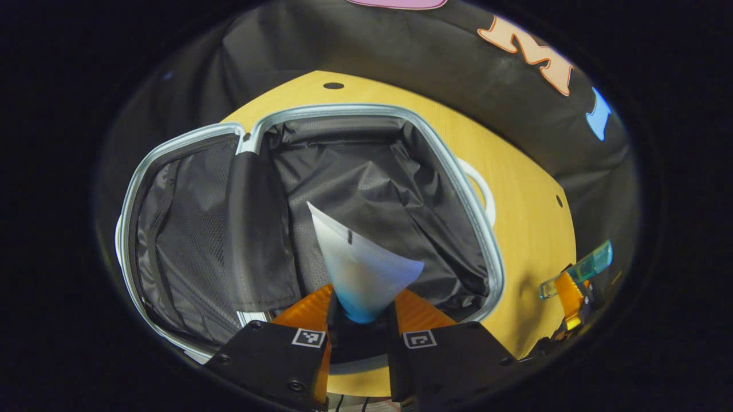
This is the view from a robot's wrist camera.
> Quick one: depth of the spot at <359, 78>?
roughly 41.7 cm
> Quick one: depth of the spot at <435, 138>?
roughly 21.2 cm
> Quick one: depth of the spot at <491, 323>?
roughly 18.4 cm
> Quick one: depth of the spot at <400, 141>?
roughly 27.1 cm
